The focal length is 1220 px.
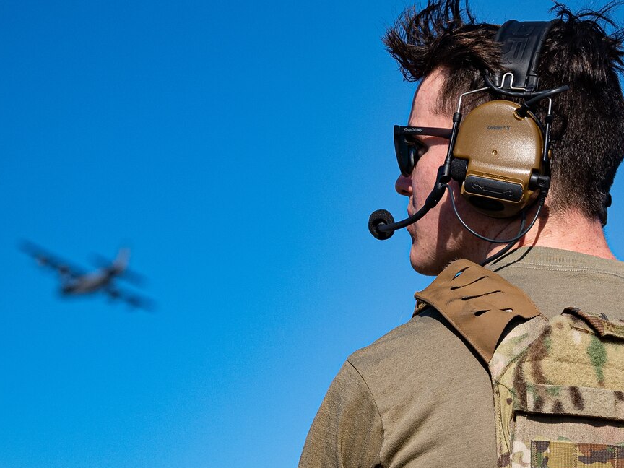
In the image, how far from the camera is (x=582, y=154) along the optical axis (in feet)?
8.37

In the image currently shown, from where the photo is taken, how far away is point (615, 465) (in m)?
2.12

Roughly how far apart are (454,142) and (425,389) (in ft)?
1.94

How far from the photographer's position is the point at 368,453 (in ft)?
7.03

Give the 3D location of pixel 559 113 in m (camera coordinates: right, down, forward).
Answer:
(0.50, -0.25, 2.54)

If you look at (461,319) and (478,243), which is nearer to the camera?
(461,319)

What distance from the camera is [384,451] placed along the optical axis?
2.12 metres

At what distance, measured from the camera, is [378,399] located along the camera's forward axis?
212 cm

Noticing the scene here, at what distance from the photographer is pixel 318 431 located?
2.20 metres

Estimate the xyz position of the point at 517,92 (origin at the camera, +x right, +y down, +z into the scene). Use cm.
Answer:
(41, -29, 250)

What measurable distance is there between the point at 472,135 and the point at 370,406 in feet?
2.07

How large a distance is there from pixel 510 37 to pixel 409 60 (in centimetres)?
28

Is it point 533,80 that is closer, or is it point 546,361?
point 546,361

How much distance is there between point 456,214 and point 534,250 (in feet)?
0.68

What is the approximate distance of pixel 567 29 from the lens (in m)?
2.64

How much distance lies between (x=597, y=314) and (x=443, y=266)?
0.50 m

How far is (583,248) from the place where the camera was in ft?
8.29

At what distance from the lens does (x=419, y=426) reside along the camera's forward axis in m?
2.11

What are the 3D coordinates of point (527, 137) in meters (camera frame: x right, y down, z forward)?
(0.42, -0.19, 2.42)

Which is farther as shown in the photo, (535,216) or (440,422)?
(535,216)

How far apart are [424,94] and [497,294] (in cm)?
65
